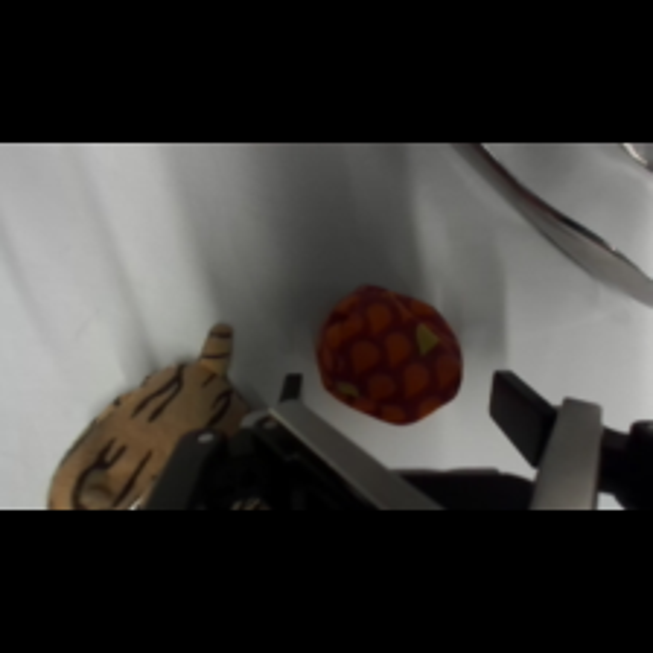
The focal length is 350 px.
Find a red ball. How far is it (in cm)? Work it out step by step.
Position in the image: (389, 354)
Edges: (324, 323), (457, 389)
Apparent size = √((457 - 324)² + (389 - 323)²) = 148 px
Physical size ≈ 6.5 cm
Distance from the camera = focal length · physical size / apparent size = 350 · 6.5 / 148 = 15.4 cm
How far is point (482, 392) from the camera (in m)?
0.198
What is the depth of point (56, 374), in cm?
18.5
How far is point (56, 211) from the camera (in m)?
0.164
